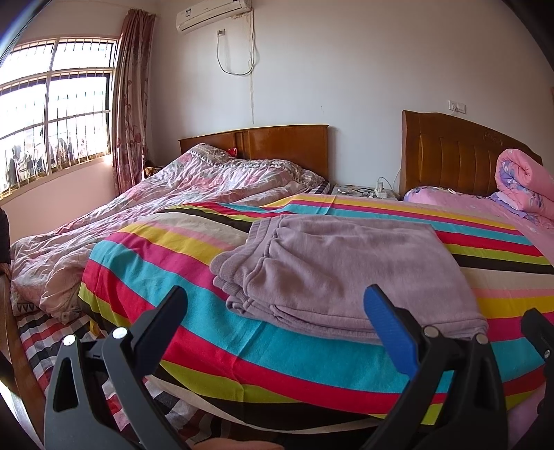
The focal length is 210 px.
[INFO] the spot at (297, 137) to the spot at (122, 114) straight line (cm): 176.9
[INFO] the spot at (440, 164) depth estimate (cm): 119.3
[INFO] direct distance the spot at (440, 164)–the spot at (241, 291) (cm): 167.9
